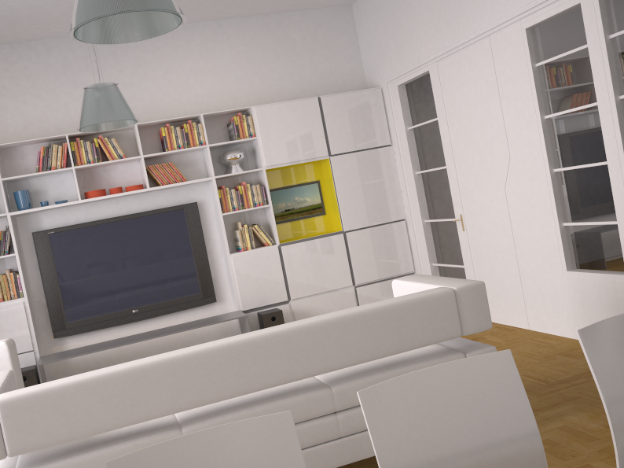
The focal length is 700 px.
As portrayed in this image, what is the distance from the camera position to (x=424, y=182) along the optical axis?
757 centimetres

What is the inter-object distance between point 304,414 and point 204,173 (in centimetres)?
439

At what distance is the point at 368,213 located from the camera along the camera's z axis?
7.60 meters

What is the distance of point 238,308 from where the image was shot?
23.5ft

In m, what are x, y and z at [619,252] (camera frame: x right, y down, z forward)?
(2.10, 0.13, 4.85)

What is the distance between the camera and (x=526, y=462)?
1.93 metres

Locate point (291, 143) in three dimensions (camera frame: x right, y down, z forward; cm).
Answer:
(-21, -95, 733)

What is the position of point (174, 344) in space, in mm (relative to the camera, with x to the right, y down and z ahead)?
(-1442, 1158, 7232)

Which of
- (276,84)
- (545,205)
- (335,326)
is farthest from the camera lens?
(276,84)

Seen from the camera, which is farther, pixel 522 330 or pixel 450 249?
pixel 450 249

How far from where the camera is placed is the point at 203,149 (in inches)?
287

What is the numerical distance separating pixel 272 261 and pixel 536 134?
9.93ft

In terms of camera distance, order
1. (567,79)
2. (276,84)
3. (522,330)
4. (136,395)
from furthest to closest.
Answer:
1. (276,84)
2. (522,330)
3. (567,79)
4. (136,395)

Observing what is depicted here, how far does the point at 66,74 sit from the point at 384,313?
16.2 feet

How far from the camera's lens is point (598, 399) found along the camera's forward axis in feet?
13.4

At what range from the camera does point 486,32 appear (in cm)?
566

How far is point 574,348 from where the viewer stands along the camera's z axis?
17.0 ft

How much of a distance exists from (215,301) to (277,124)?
196cm

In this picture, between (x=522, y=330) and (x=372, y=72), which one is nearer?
(x=522, y=330)

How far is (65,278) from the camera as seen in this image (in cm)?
682

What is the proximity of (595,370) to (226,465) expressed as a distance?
3.57 ft

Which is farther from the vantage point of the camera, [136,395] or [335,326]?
[335,326]

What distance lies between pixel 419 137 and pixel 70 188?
3.68 meters
